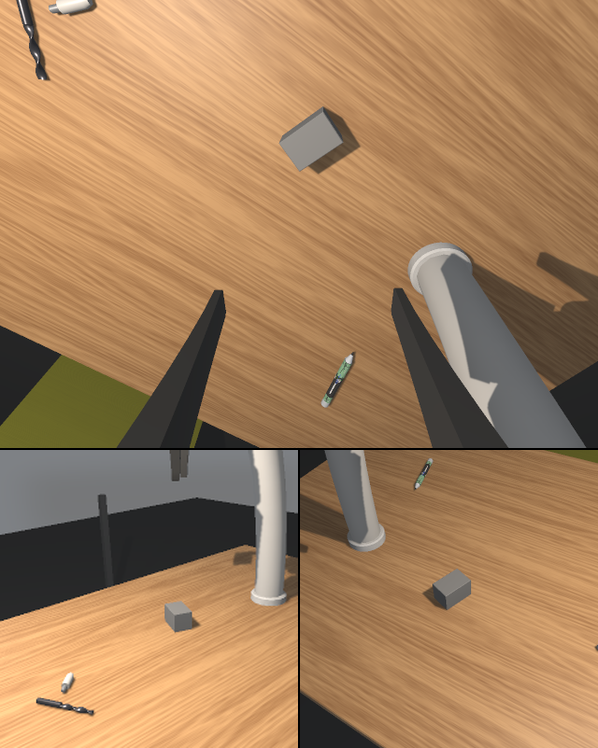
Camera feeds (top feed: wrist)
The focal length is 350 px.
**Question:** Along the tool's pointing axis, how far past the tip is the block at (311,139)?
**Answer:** 28.7 centimeters.

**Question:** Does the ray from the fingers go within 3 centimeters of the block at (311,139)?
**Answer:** Yes.

